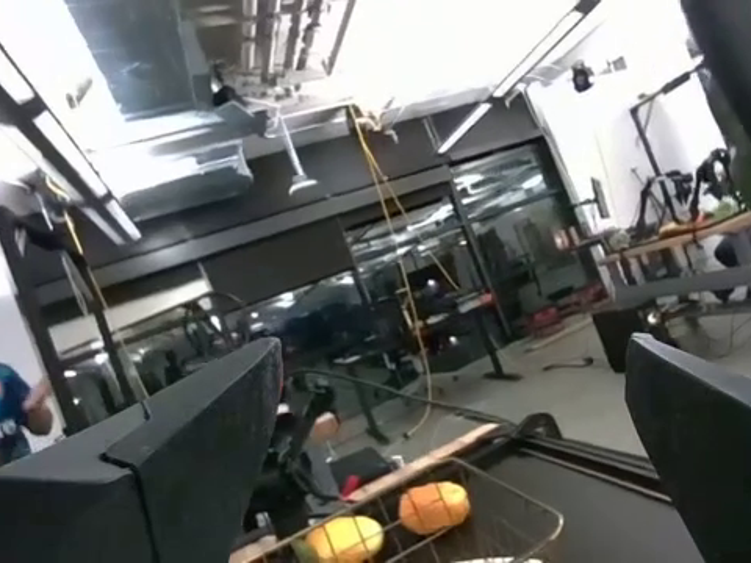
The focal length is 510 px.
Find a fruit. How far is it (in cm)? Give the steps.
Position in the image: (434, 507)
Edge pixels: (401, 516), (468, 499)
Span in the image = √((468 - 401)² + (516 - 499)²) = 69 px
Physical span ≈ 8.6 cm
Distance from the camera = focal length × physical span / span in the image = 510 × 8.6 / 69 = 63.6 cm
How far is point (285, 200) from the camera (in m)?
4.755
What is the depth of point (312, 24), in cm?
322.1
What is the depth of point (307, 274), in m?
4.665
